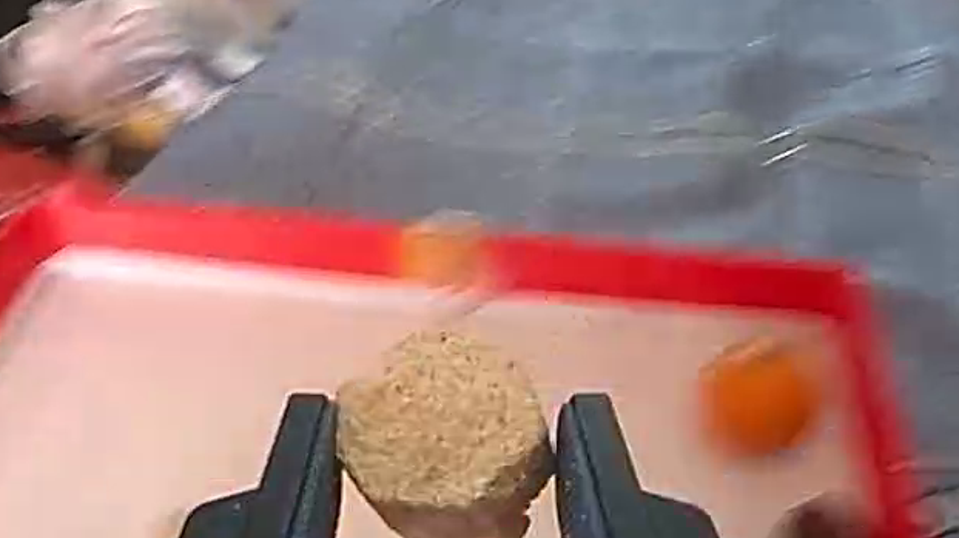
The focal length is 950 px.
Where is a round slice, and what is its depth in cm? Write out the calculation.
Position in the image: (446, 444)
Opposite edges: (383, 355), (522, 536)
Span in the image = √((522 - 383)² + (536 - 355)²) = 228 px
Real span ≈ 3.0 cm
Depth = focal length · real span / span in the image = 950 · 3.0 / 228 = 12.5 cm
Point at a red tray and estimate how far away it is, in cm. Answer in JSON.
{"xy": [299, 236], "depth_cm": 28.5}
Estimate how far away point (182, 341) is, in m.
0.277
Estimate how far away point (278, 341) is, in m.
0.277
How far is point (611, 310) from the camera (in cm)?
27.7
